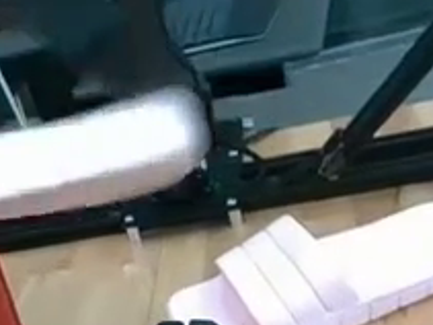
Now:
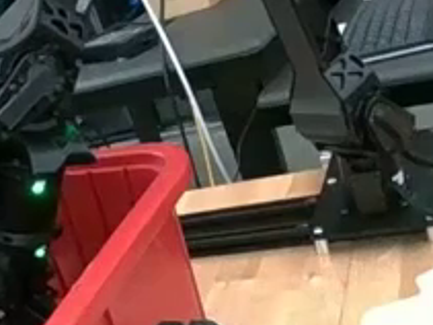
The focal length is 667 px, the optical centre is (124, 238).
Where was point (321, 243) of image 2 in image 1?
[132, 231]
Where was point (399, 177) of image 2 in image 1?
[204, 165]
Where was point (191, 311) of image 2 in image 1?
out of view
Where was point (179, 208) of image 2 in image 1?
out of view
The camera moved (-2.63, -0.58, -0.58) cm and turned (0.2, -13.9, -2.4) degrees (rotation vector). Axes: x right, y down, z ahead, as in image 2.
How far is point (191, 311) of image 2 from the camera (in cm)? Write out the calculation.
In image 1: out of view, so can't triangulate
Estimated depth ~ 51.8 cm
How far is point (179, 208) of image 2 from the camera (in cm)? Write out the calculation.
In image 1: out of view, so can't triangulate
Estimated depth ~ 89.1 cm
